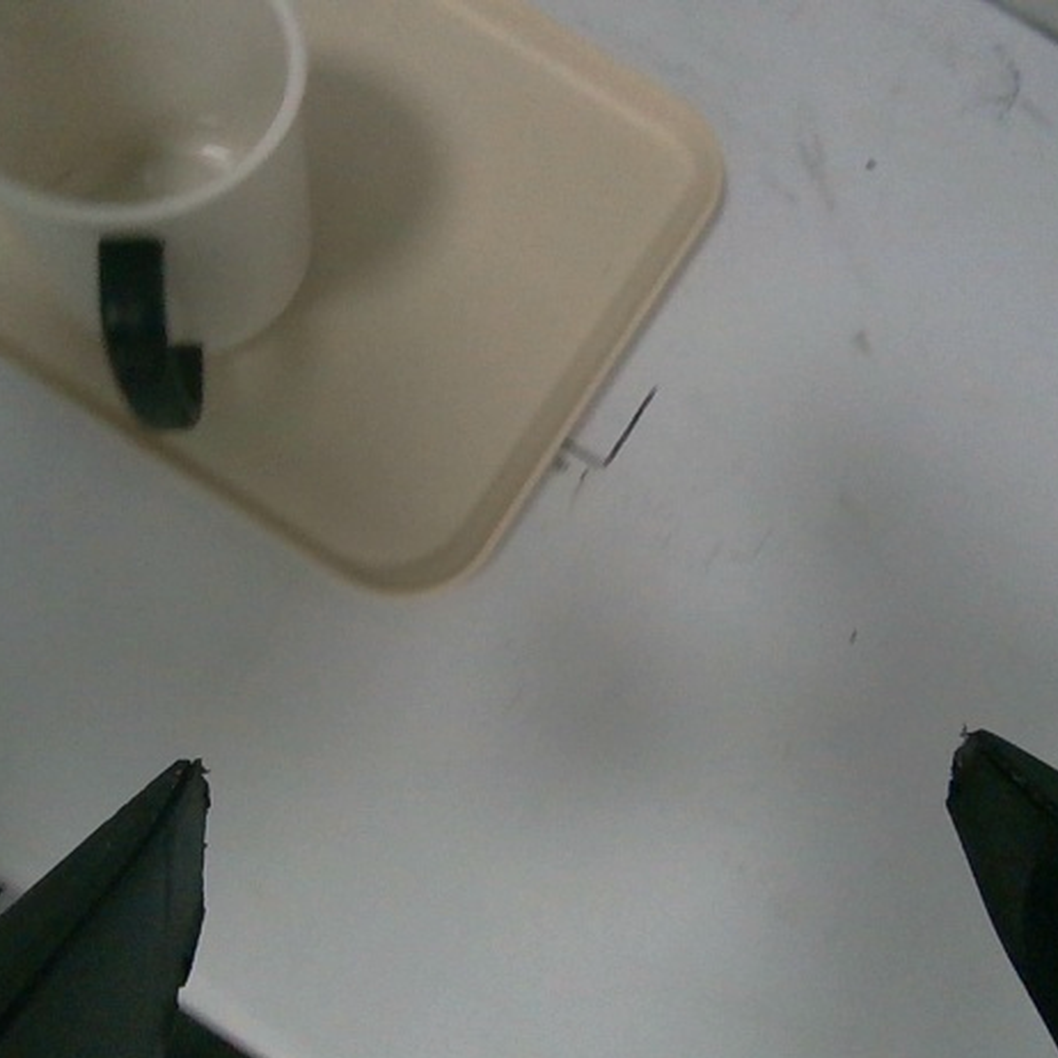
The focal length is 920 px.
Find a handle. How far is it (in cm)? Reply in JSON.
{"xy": [152, 346], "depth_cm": 23.2}
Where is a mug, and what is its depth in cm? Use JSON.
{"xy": [124, 161], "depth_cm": 31.7}
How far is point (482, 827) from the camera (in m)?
0.283
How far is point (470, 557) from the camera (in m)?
0.292
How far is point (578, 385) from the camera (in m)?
0.312
